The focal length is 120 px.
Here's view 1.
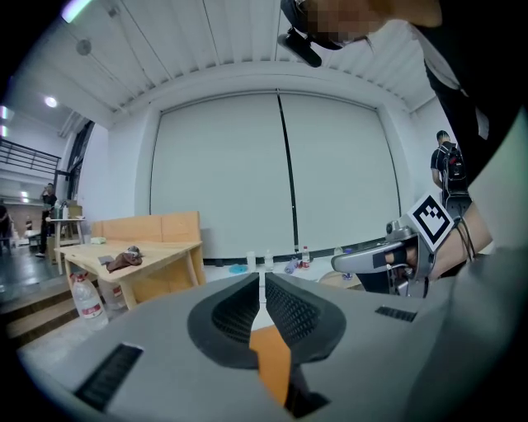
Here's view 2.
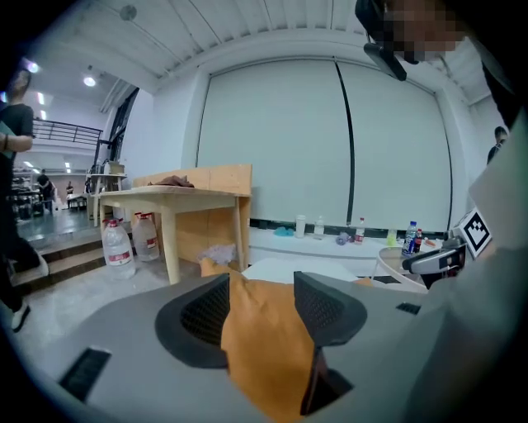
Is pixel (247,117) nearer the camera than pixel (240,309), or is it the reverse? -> pixel (240,309)
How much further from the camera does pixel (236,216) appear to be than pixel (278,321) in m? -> 0.79
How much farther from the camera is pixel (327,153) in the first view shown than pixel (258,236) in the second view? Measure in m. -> 0.18
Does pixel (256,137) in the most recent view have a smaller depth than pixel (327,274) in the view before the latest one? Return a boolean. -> false
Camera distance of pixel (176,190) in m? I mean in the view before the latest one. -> 1.27
